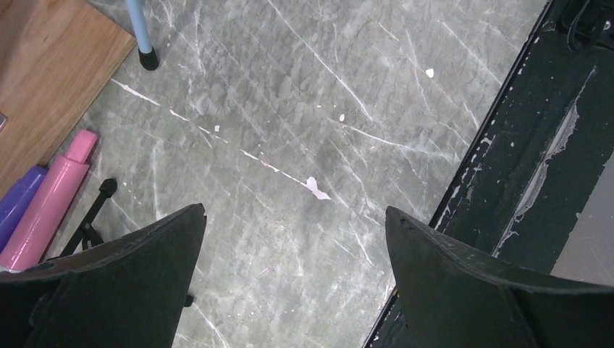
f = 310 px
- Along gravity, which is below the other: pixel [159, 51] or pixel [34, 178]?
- pixel [159, 51]
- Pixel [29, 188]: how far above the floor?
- ~27 millimeters
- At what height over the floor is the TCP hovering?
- ~192 millimeters
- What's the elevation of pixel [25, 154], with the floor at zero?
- ~15 millimeters
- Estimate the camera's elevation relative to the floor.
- ~340 millimeters
